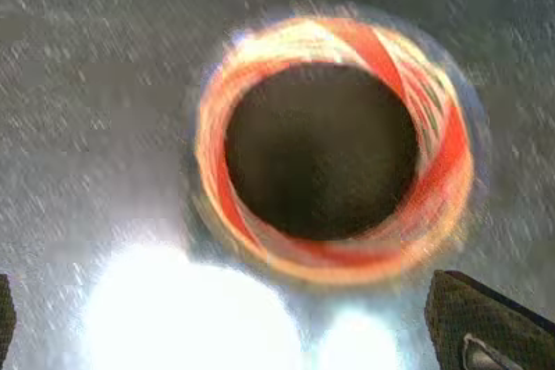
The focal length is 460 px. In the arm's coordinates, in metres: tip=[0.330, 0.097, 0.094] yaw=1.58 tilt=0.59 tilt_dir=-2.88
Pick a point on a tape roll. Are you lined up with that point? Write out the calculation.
Tape roll: at (334, 259)
Spot straight below the gripper: (246, 247)
Error right in the picture ≈ 0.028 m
Error up in the picture ≈ -0.003 m
Picture right, in the arm's axes = (cos(yaw), sin(yaw)) = (cos(1.58), sin(1.58)) = (-0.009, 1.000)
Picture up, in the arm's axes = (-sin(yaw), cos(yaw)) = (-1.000, -0.009)
Move = error right × picture right + error up × picture up = 0.028 × (-0.009, 1.000) + (-0.003) × (-1.000, -0.009) = (0.003, 0.028) m
Target = tip + move = (0.330, 0.097) + (0.003, 0.028) = (0.333, 0.125) m
Distance to move = √(0.003² + 0.028²) = 0.028 m
Lined up (within 0.02 m)? 0.028 ≥ 0.02, so no
